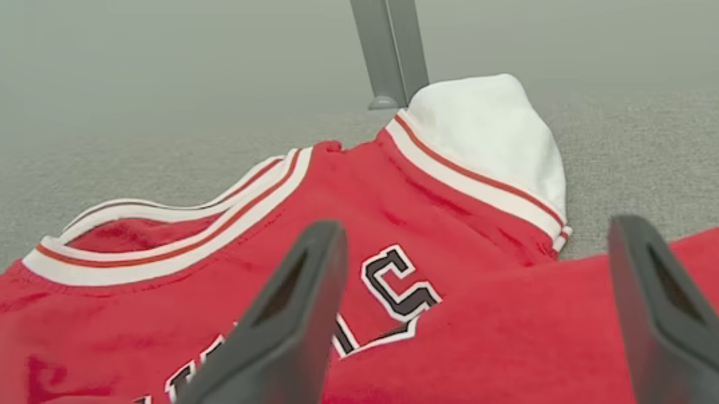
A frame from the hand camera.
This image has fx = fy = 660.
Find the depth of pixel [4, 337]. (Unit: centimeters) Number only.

30.5

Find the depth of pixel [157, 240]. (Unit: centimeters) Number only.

34.7

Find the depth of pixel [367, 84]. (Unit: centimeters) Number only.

80.3

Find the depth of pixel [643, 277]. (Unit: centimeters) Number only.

8.9

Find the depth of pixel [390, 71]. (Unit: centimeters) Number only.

78.8

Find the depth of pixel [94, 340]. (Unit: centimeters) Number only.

30.3

